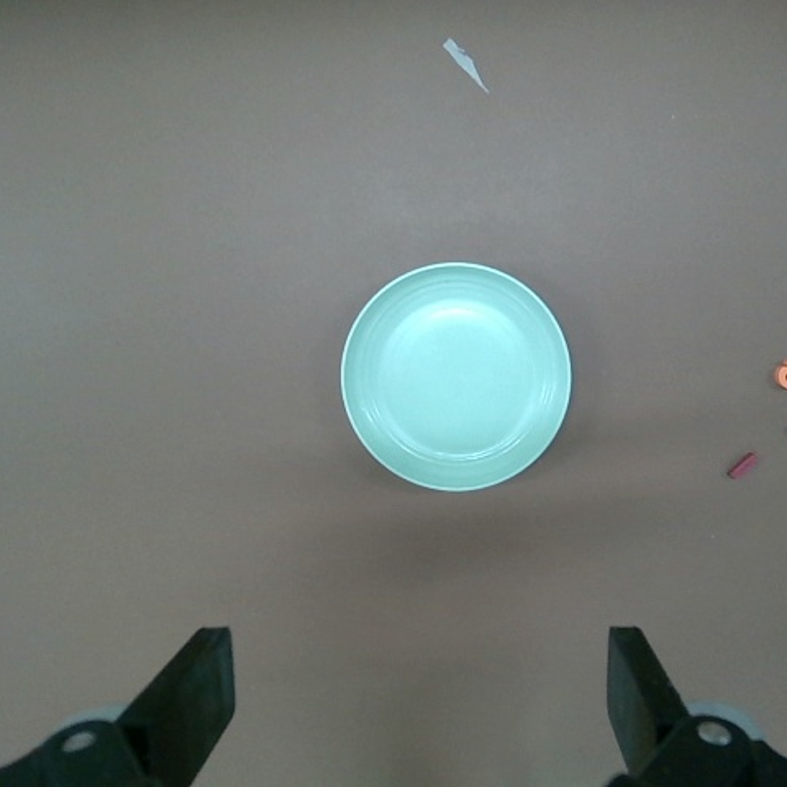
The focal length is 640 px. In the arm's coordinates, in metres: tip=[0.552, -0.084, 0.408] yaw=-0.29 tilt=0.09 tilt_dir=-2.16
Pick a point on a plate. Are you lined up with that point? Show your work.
Plate: pixel (454, 364)
Going straight down, the gripper lands at: (463, 390)
Gap right in the picture ≈ -0.007 m
Gap up in the picture ≈ 0.023 m
Picture right, in the arm's axes = (cos(yaw), sin(yaw)) = (cos(-0.29), sin(-0.29)) = (0.958, -0.286)
Picture up, in the arm's axes = (-sin(yaw), cos(yaw)) = (0.286, 0.958)
Move = gap right * picture right + gap up * picture up = -0.007 * (0.958, -0.286) + 0.023 * (0.286, 0.958) = (0.000, 0.024) m
Target = tip + move = (0.552, -0.084) + (0.000, 0.024) = (0.552, -0.060) m
Length of the move = sqrt(0.000^2 + 0.024^2) = 0.024 m
Lined up (within 0.02 m)? 0.024 >= 0.02, so no
